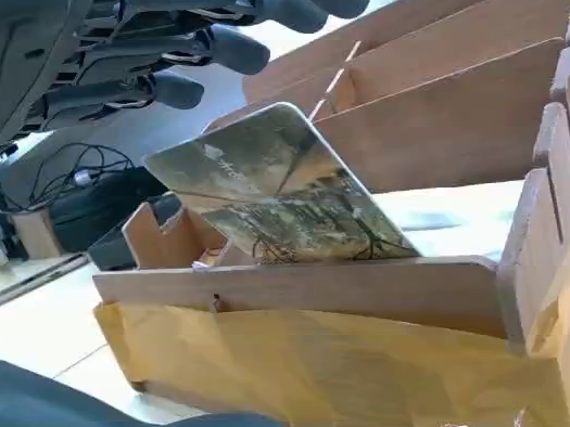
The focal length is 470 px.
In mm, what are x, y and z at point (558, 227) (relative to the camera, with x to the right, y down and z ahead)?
(64, 3, 116)

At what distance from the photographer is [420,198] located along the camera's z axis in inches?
6.17

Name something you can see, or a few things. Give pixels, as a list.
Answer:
- wooden divided box [467, 286]

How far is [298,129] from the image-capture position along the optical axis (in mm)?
90

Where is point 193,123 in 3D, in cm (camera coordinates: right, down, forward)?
(-15.1, -14.8, 77.3)

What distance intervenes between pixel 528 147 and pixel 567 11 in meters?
0.058

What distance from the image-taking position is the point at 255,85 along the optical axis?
299 millimetres

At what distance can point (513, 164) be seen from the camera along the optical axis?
164 mm

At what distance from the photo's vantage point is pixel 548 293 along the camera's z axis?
10.9 cm

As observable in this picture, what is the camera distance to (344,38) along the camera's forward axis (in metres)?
0.254

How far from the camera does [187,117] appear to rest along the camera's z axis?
2.553 ft

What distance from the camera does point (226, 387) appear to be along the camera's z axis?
184 millimetres
